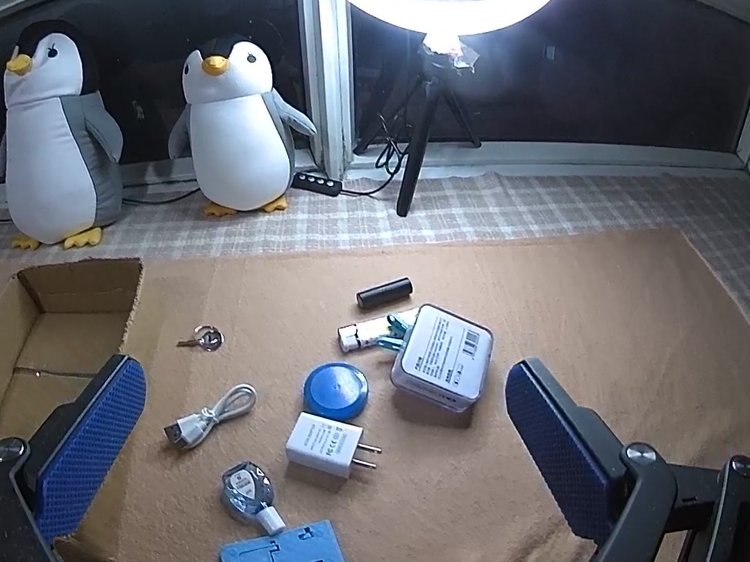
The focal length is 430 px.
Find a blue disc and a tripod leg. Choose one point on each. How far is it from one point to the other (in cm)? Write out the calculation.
Blue disc: at (335, 391), depth ≈ 31.0 cm
Tripod leg: at (419, 137), depth ≈ 47.9 cm
Gap in the image plane ≈ 25.3 cm
Depth gap = 47.9 - 31.0 = 16.9 cm
Straight-line distance = √(gap in the image plane² + depth gap²) = √(25.3² + 16.9²) = 30.4 cm
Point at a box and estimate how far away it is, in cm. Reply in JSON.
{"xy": [57, 322], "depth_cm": 38.6}
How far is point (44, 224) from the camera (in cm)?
47.7
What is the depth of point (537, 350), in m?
0.34
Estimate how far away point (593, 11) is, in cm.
46.7
